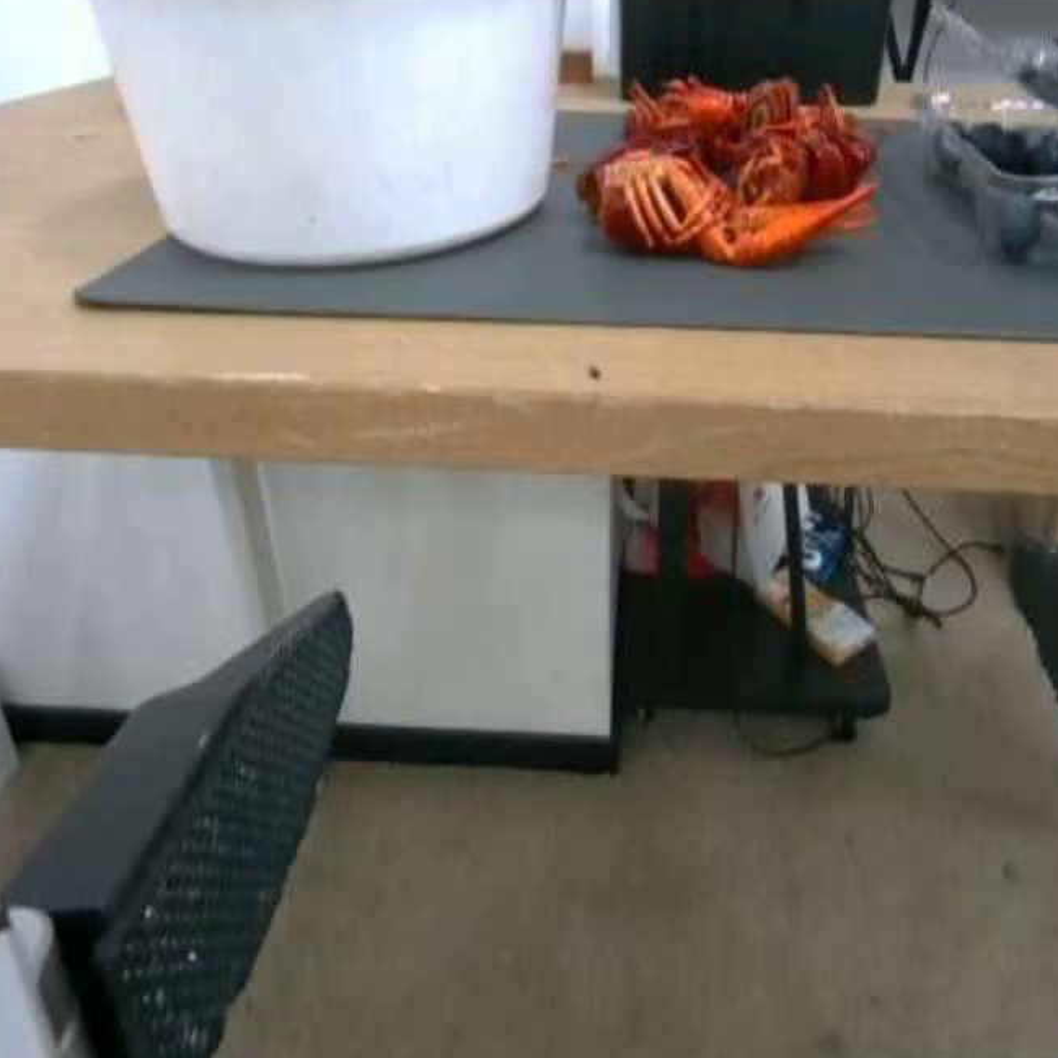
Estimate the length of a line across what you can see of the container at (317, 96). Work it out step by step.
Physical size ≈ 18.6 cm
Edges: (123, 96), (555, 96)
Apparent size = 555 − 123 = 432 px
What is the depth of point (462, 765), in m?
1.23
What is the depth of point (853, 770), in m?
1.22
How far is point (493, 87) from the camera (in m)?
0.34
